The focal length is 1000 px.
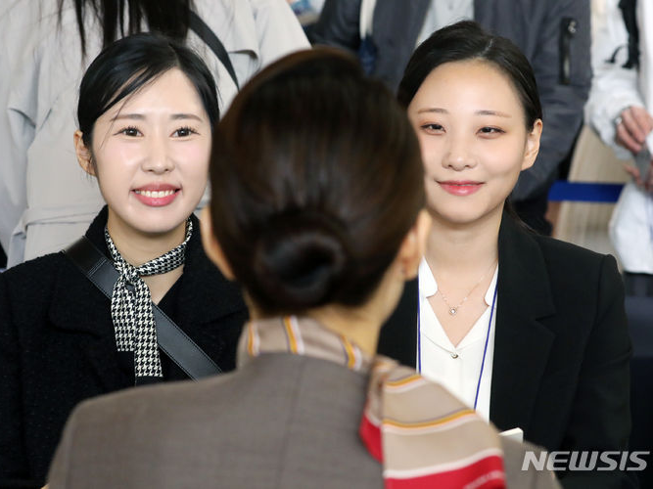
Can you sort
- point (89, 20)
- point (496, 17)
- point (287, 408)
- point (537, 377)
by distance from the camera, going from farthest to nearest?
1. point (496, 17)
2. point (89, 20)
3. point (537, 377)
4. point (287, 408)

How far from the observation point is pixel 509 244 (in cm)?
194

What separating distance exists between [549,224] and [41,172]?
181 centimetres

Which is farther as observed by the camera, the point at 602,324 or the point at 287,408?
the point at 602,324

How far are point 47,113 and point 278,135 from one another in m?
1.44

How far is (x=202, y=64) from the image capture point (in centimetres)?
202

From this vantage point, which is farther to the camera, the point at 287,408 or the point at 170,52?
the point at 170,52

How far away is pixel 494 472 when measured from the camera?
928mm

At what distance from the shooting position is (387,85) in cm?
105

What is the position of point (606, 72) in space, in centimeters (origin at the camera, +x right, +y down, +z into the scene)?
(94, -58, 339)

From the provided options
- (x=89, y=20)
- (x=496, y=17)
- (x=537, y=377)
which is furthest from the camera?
(x=496, y=17)

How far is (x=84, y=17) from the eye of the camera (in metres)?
2.21

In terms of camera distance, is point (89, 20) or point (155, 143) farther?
point (89, 20)

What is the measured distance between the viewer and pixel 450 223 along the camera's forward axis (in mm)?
1915

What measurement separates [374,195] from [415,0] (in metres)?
2.33

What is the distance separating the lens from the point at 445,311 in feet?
6.33

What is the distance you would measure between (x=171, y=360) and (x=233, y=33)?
87cm

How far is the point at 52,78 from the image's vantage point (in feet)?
7.27

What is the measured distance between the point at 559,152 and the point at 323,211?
2458mm

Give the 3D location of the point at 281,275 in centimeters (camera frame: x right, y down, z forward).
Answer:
(-4, 3, 95)

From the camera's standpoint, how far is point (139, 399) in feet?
3.32

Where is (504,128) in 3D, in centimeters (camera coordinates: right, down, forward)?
(33, -22, 188)

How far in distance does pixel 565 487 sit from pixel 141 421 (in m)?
1.00
